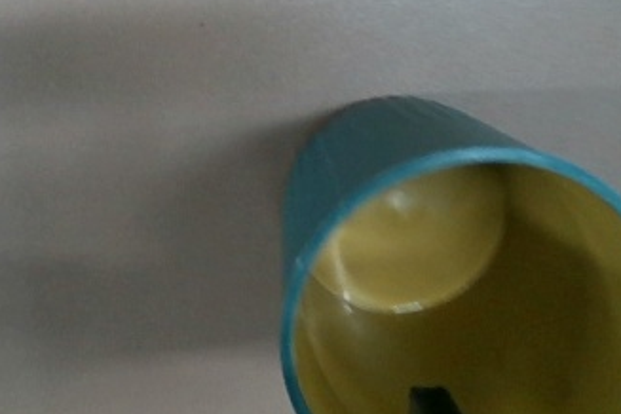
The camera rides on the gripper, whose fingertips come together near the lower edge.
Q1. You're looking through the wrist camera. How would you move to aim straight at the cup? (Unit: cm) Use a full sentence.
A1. In the plane perpendicular to the gripper's axis, the tool must move to align with the cup by 8.0 centimeters to the right and 1.3 centimeters up.

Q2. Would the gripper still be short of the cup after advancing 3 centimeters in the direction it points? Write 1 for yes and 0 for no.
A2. 1

